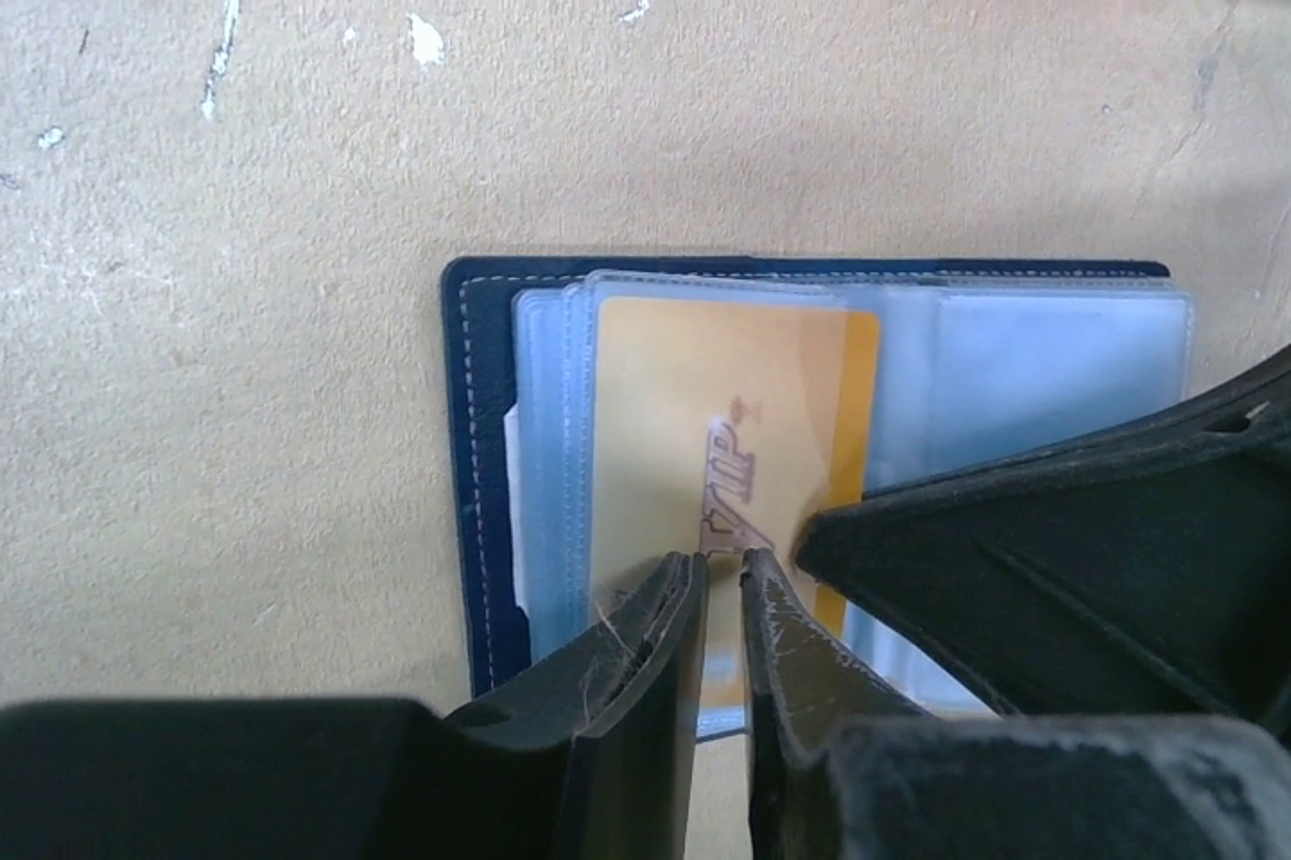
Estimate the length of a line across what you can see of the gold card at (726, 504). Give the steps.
Physical span ≈ 8.4 cm
Edge pixels: (713, 707), (740, 303)
Span in pixels = √((740 − 713)² + (707 − 303)²) = 405 px
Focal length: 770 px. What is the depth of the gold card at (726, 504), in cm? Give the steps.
Distance = focal length × physical span ÷ span in pixels = 770 × 8.4 ÷ 405 = 16.0 cm
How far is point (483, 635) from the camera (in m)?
0.147
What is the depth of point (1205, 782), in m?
0.030
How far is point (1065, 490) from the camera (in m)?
0.128
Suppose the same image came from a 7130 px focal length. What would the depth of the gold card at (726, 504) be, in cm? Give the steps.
Distance = focal length × physical span ÷ span in pixels = 7130 × 8.4 ÷ 405 = 147.9 cm
